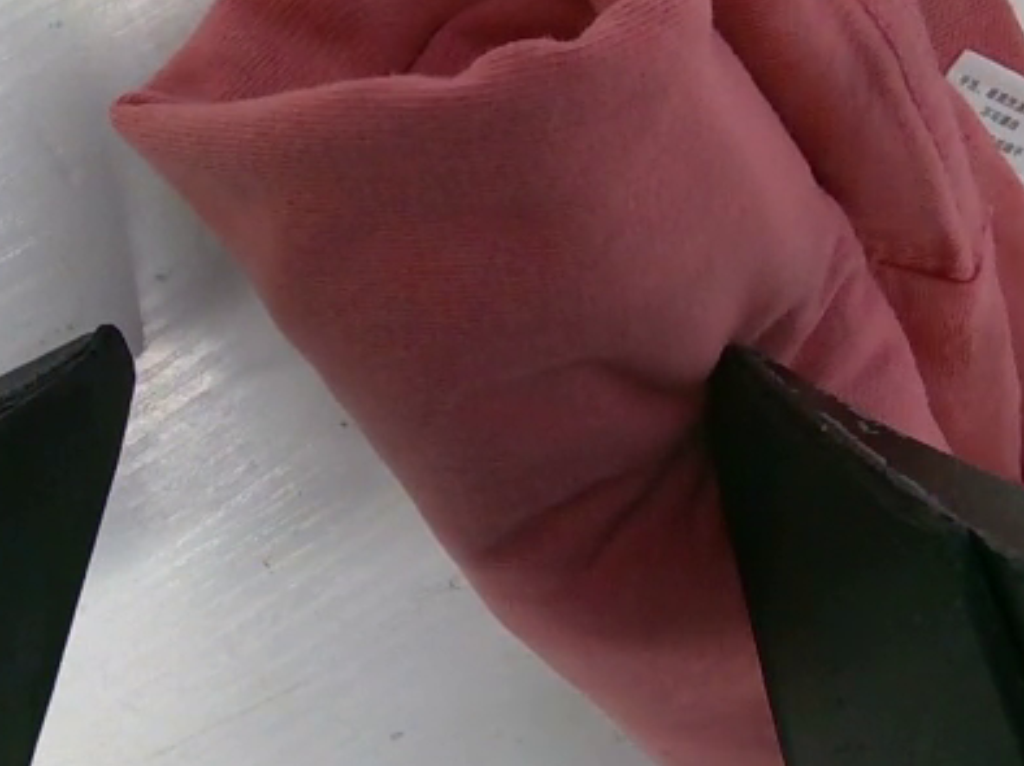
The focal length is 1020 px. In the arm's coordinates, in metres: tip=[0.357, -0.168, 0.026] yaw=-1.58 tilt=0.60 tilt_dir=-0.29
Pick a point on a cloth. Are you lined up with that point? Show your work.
Cloth: at (583, 107)
Spot straight below the gripper: (415, 363)
Gap right in the image ≈ 0.017 m
Gap up in the image ≈ 0.042 m
Image right, in the arm's axes = (cos(yaw), sin(yaw)) = (cos(-1.58), sin(-1.58)) = (-0.009, -1.000)
Image up, in the arm's axes = (-sin(yaw), cos(yaw)) = (1.000, -0.009)
Move = gap right · image right + gap up · image up = 0.017 · (-0.009, -1.000) + 0.042 · (1.000, -0.009) = (0.042, -0.017) m
Target = tip + move = (0.357, -0.168) + (0.042, -0.017) = (0.399, -0.185) m
Distance to move = √(0.042² + (-0.017)²) = 0.045 m
Lined up (within 0.02 m)? 0.045 ≥ 0.02, so no
